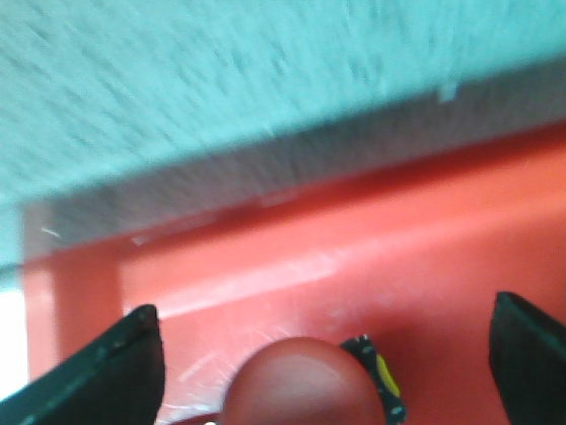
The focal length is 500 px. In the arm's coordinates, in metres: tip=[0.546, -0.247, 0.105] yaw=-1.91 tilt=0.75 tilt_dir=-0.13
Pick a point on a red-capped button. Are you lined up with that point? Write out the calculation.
Red-capped button: pixel (294, 395)
Where the gripper would land if it went straight down: (330, 336)
Gap right in the picture ~ -0.006 m
Gap up in the picture ~ -0.013 m
Picture right, in the arm's axes = (cos(yaw), sin(yaw)) = (cos(-1.91), sin(-1.91)) = (-0.333, -0.943)
Picture up, in the arm's axes = (-sin(yaw), cos(yaw)) = (0.943, -0.333)
Move = gap right * picture right + gap up * picture up = -0.006 * (-0.333, -0.943) + (-0.013) * (0.943, -0.333) = (-0.010, 0.010) m
New position = tip + move = (0.546, -0.247) + (-0.010, 0.010) = (0.536, -0.237) m
Length of the move = sqrt((-0.010)**2 + 0.010**2) = 0.014 m
Lined up (within 0.02 m)? 0.014 < 0.02, so yes
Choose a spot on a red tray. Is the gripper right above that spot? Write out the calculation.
Red tray: pixel (457, 253)
Where the gripper would land if it went straight down: (330, 336)
Gap right in the picture ~ 0.036 m
Gap up in the picture ~ 0.033 m
Picture right, in the arm's axes = (cos(yaw), sin(yaw)) = (cos(-1.91), sin(-1.91)) = (-0.333, -0.943)
Picture up, in the arm's axes = (-sin(yaw), cos(yaw)) = (0.943, -0.333)
Move = gap right * picture right + gap up * picture up = 0.036 * (-0.333, -0.943) + 0.033 * (0.943, -0.333) = (0.019, -0.045) m
New position = tip + move = (0.546, -0.247) + (0.019, -0.045) = (0.565, -0.292) m
Length of the move = sqrt(0.019**2 + (-0.045)**2) = 0.049 m
Lined up (within 0.02 m)? 0.049 >= 0.02, so no
